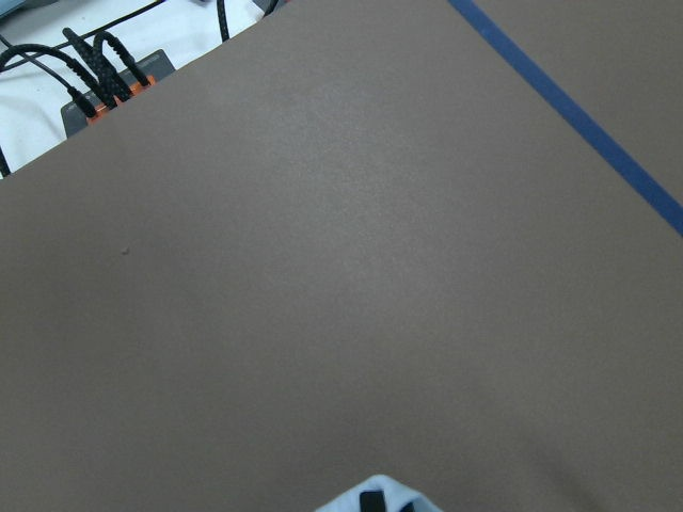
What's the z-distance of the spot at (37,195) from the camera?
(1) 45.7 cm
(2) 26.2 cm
2
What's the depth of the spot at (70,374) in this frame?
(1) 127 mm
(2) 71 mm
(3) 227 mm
3
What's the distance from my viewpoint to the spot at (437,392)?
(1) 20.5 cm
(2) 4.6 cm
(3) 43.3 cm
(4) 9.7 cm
1
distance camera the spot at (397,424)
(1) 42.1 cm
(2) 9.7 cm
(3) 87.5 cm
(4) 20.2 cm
4
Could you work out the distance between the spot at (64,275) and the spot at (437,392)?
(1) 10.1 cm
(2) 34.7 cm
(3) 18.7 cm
3
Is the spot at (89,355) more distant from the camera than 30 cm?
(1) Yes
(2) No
2
